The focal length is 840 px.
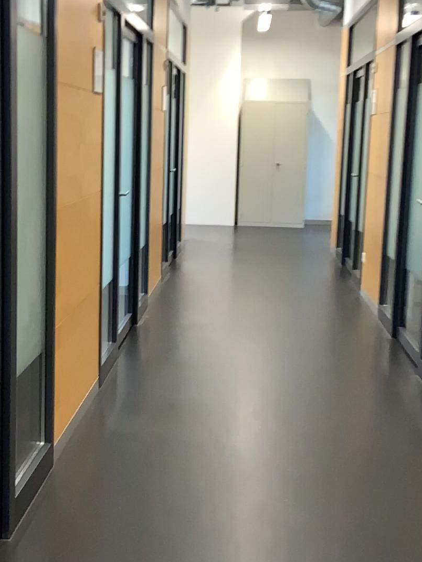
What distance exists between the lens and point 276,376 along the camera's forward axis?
4.84 meters

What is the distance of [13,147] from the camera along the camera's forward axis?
2685 millimetres

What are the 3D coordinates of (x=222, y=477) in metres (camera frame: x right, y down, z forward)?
(0.04, 0.79, 3.43)

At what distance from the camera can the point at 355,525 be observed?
121 inches

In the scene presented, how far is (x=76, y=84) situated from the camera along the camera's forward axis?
352 cm

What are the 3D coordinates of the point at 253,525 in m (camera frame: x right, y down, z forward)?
(0.15, 0.86, 3.04)

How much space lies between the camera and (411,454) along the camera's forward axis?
3798 mm

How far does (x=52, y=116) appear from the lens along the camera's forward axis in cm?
341

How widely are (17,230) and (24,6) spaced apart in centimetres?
103

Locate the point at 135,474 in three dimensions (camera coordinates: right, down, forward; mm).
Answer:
(-308, 784, 3436)

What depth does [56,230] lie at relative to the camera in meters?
3.50

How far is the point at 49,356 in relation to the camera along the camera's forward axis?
3.52m

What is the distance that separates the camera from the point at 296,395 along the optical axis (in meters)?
4.52
